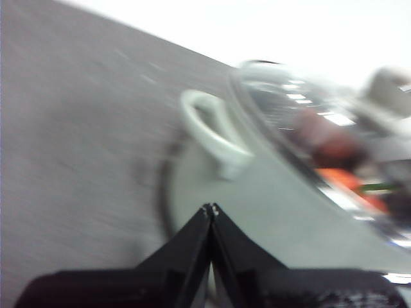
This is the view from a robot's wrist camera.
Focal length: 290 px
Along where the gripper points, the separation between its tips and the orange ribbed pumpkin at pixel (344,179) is 12 cm.
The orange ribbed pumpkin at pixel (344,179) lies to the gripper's right.
